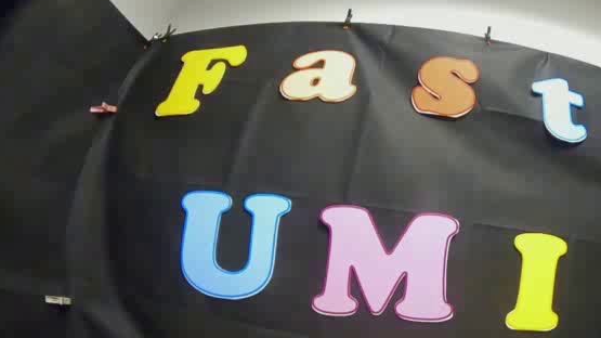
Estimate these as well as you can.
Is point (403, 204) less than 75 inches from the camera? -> yes
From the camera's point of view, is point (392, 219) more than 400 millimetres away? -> yes
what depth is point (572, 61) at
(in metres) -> 0.934 metres from the camera.
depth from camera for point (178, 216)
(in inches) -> Roughly 39.0 inches from the viewpoint.
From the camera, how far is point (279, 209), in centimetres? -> Its depth is about 91.8 centimetres.
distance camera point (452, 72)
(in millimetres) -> Somewhere near 991 millimetres.
